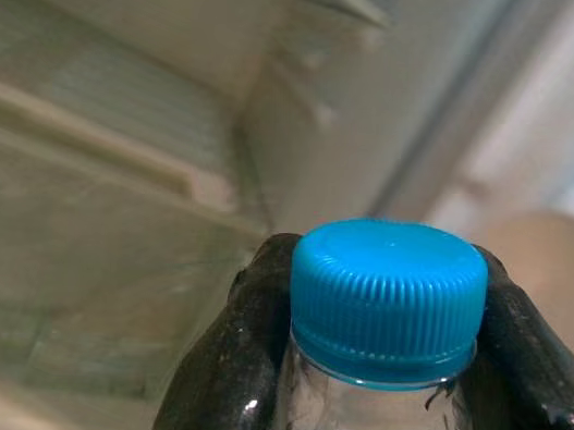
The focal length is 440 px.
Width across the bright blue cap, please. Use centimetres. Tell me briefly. The bright blue cap: about 3.0cm.
